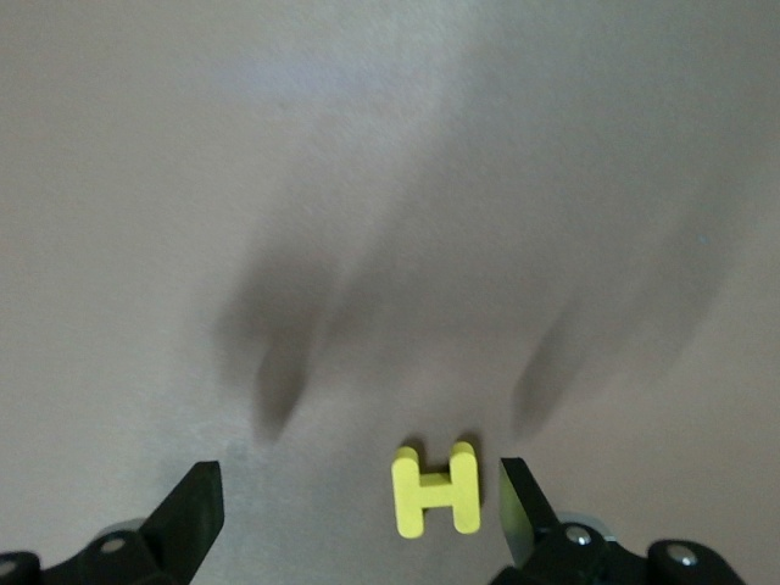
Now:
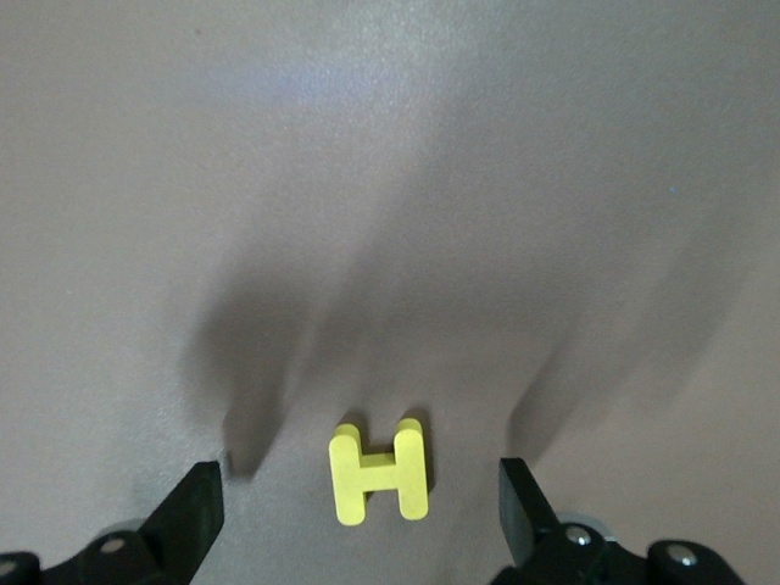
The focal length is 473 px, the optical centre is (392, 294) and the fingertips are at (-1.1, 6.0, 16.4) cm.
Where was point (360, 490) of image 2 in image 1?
[419, 506]
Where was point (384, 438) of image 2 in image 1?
[439, 459]
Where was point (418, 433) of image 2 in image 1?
[472, 456]
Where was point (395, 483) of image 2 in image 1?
[450, 500]
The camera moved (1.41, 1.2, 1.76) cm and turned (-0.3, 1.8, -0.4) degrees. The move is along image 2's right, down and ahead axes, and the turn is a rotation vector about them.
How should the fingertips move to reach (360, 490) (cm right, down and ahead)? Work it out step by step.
Same point in image 1: (419, 506)
Lens distortion: small
With the camera's turn undone = (419, 506) rotated by (0.3, -1.8, 0.4) degrees = (403, 503)
Shift in x = 403 - 360 = 43 px
Pixels from centre = 403 - 392 = 11 px
Depth = (focal length * move right - pixels from centre * move ahead) / shift = (473 * 1.41 - 11 * 1.76) / 43 = (666.93 - 19.36) / 43 = 647.57 / 43 = 15.1 cm
Right of the camera = (x - centre x) * depth / focal length = (360 - 392) * 15.1 / 473 = -1.0 cm
Down from the camera = (y - centre y) * depth / focal length = (490 - 294) * 15.1 / 473 = 6.3 cm
From the fingertips = (right, down, depth) - fingertips = (-1.0, 6.3, 15.1) - (-1.1, 6.0, 16.4) = (0.1, 0.3, -1.3) cm
If I closed now, would that point be between the fingertips? yes
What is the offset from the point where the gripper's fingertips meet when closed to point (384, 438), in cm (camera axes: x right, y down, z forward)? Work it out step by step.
Same point in image 1: (439, 459)
Lens distortion: small
With the camera's turn undone = (439, 459) rotated by (0.3, -1.8, 0.4) degrees = (423, 456)
Shift in x = 423 - 384 = 39 px
Pixels from centre = 423 - 392 = 31 px
Depth = (focal length * move right - pixels from centre * move ahead) / shift = (473 * 1.41 - 31 * 1.76) / 39 = (666.93 - 54.56) / 39 = 612.37 / 39 = 15.7 cm
Right of the camera = (x - centre x) * depth / focal length = (384 - 392) * 15.7 / 473 = -0.3 cm
Down from the camera = (y - centre y) * depth / focal length = (438 - 294) * 15.7 / 473 = 4.8 cm
From the fingertips = (right, down, depth) - fingertips = (-0.3, 4.8, 15.7) - (-1.1, 6.0, 16.4) = (0.8, -1.2, -0.7) cm
If I closed now, would that point be between the fingertips? maybe
